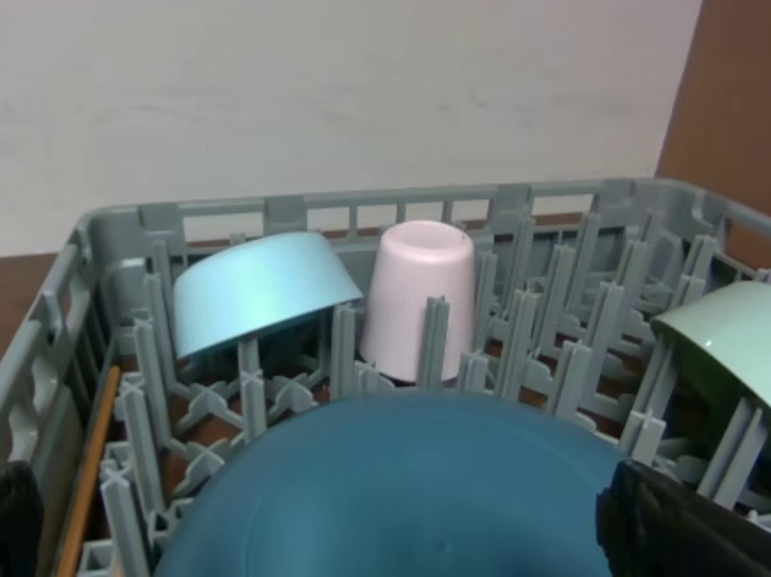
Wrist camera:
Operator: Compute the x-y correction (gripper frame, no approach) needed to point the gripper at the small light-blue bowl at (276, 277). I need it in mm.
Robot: Left by 21mm and down by 43mm
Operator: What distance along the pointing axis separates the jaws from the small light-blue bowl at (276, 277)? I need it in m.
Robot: 0.211m
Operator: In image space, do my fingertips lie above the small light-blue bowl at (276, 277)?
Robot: No
